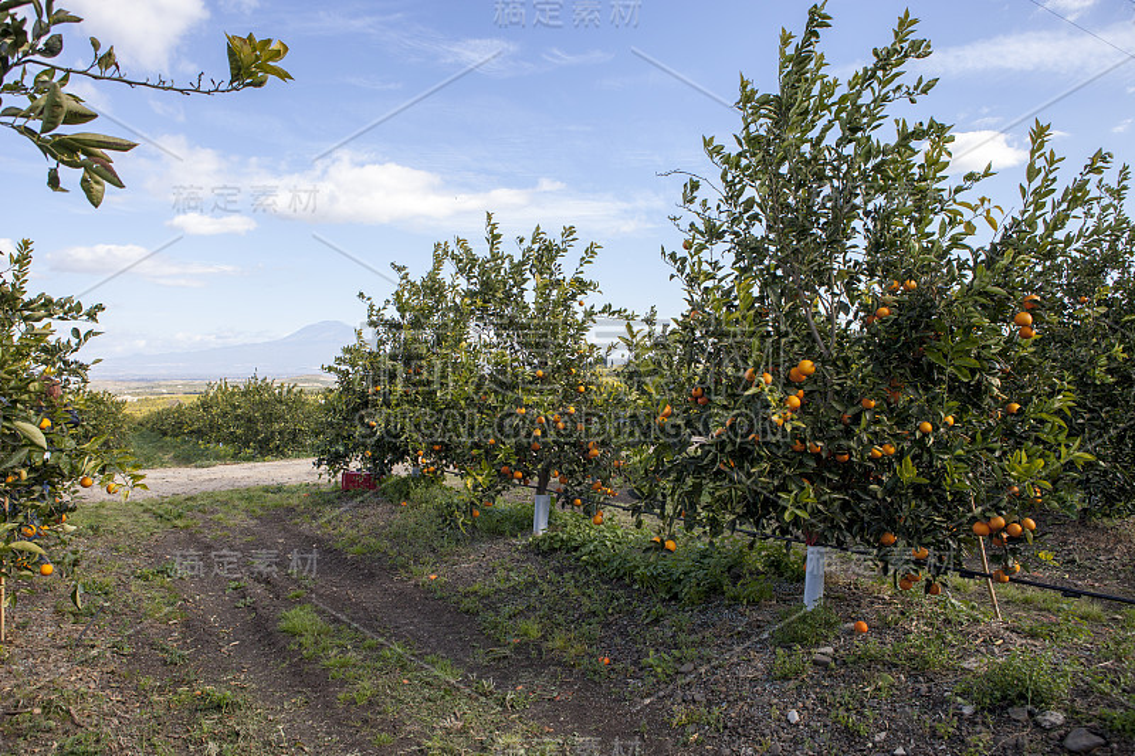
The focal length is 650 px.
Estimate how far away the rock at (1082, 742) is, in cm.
313.9
